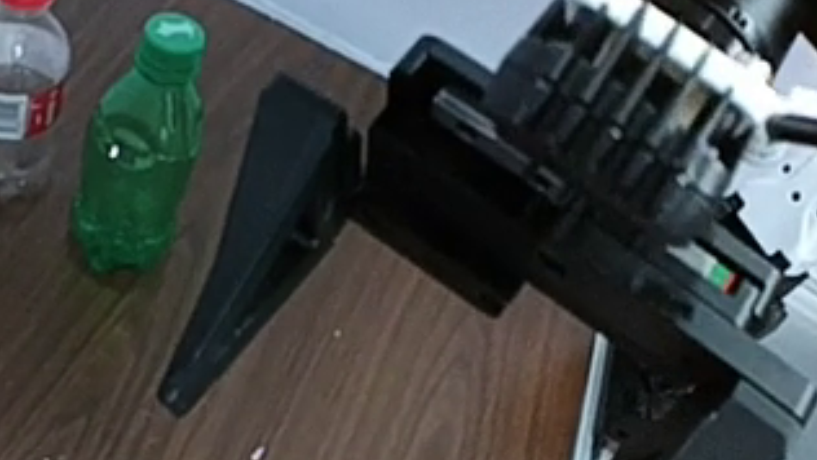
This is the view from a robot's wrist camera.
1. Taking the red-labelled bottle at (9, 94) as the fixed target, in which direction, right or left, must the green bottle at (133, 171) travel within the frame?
left
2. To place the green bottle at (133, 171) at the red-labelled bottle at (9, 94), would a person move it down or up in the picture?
up
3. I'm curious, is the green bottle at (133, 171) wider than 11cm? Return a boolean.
false
